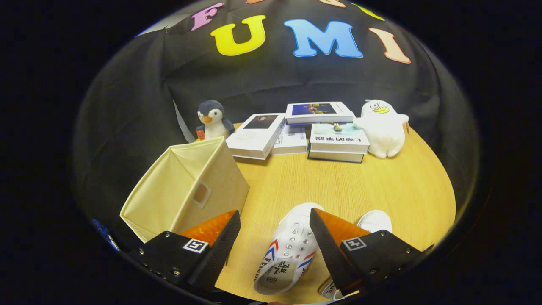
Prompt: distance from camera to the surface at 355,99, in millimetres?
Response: I'd estimate 597 millimetres.

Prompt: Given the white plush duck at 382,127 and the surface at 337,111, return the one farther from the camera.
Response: Looks like the surface at 337,111.

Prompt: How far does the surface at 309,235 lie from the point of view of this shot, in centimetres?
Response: It's 18.3 centimetres away.

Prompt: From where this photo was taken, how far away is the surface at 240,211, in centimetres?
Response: The camera is 29.9 centimetres from the surface at 240,211.

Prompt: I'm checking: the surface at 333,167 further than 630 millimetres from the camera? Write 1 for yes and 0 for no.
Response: 0

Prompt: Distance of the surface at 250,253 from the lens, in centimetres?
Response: I'd estimate 22.0 centimetres.

